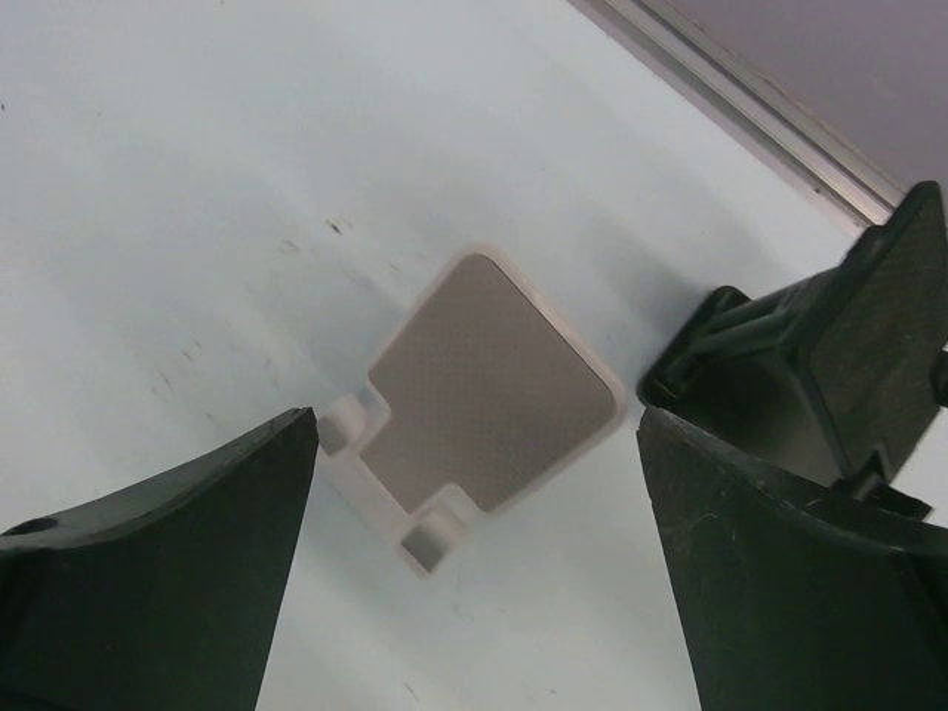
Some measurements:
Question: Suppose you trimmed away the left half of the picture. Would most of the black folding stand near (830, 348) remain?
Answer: Yes

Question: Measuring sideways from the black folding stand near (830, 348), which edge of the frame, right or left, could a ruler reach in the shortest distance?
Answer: Right

